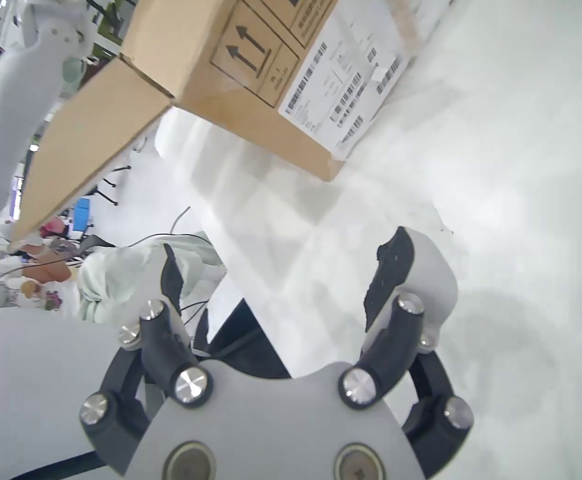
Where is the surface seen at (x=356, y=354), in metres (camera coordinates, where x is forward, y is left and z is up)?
(0.199, -0.058, -0.103)

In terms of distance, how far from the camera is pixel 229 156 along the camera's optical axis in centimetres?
36.3

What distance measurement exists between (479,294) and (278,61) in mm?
197

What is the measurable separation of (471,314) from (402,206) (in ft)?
0.304

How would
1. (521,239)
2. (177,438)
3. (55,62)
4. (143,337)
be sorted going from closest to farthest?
(177,438) → (143,337) → (521,239) → (55,62)

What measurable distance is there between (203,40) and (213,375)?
138mm

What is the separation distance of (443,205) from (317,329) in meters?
0.161

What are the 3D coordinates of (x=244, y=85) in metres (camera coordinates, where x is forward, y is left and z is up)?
(0.120, 0.027, 0.089)

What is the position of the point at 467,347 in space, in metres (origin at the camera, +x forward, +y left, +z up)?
(0.147, -0.121, -0.074)

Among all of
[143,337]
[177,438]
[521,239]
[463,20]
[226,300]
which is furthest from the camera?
[226,300]

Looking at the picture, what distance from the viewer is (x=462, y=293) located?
0.152 m

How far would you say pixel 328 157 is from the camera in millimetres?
199

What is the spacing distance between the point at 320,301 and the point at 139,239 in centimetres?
243.9

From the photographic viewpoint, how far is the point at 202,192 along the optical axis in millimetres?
412

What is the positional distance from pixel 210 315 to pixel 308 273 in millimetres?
637

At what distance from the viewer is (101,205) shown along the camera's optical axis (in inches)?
121.16

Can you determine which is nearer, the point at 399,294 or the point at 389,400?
the point at 399,294

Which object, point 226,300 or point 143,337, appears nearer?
point 143,337

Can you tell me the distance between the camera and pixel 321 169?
0.206m

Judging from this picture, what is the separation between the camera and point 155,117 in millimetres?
108

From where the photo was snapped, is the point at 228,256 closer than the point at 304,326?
No

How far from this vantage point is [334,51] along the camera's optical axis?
134mm

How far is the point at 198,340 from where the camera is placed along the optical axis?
78.5cm
